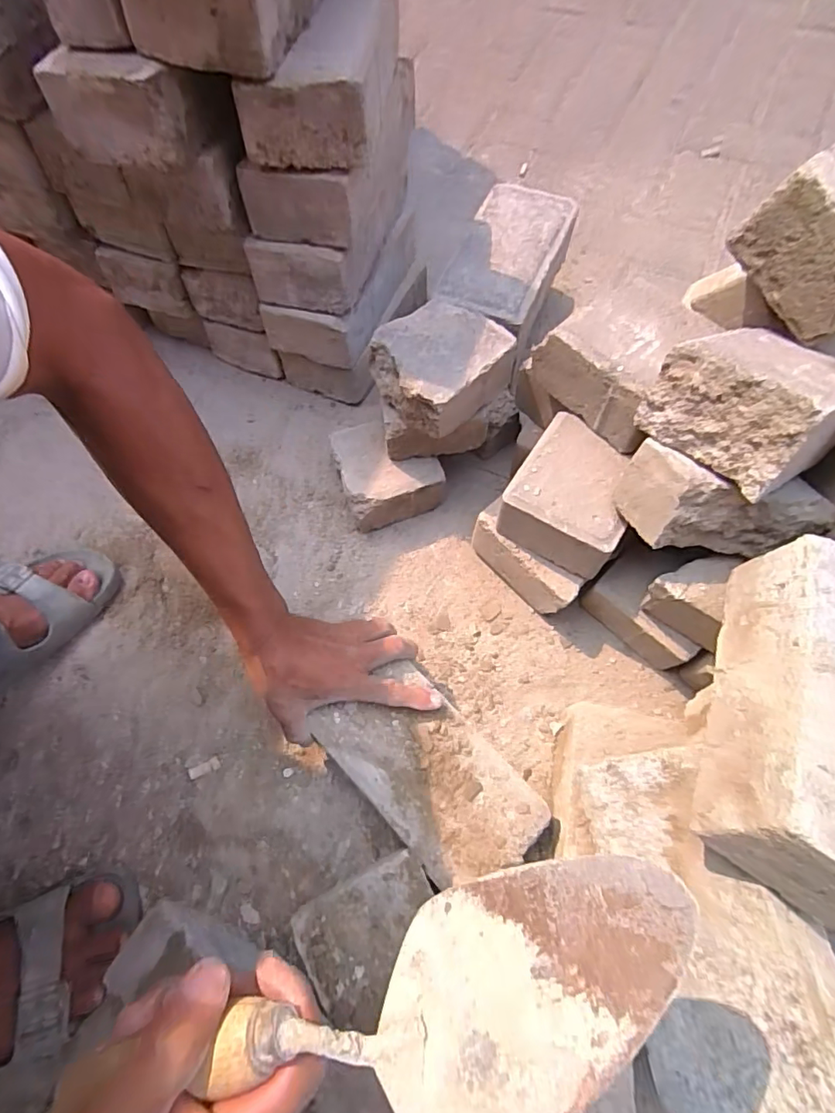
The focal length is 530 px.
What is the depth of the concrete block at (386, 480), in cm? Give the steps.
Opposite edges: (374, 419), (405, 520)
Real span: about 12.0 cm
Span in pixels = sqrt((405 - 374)^2 + (520 - 419)^2) = 106 px
Distance from the camera = focal length * real span / span in pixels = 530 * 12.0 / 106 = 60.0 cm
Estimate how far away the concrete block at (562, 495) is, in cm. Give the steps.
Opposite edges: (606, 441), (532, 555)
Real span: about 12.7 cm
Span in pixels = sqrt((606 - 532)^2 + (555 - 441)^2) = 136 px
Distance from the camera = focal length * real span / span in pixels = 530 * 12.7 / 136 = 49.5 cm
